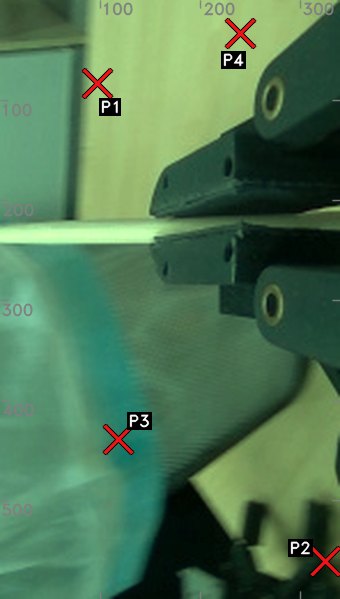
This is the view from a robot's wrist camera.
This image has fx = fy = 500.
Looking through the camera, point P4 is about 34 cm away.
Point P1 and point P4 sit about 22 cm from each other.
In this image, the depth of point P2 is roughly 42 cm.
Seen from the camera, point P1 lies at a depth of 52 cm.
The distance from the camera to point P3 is 25 cm.
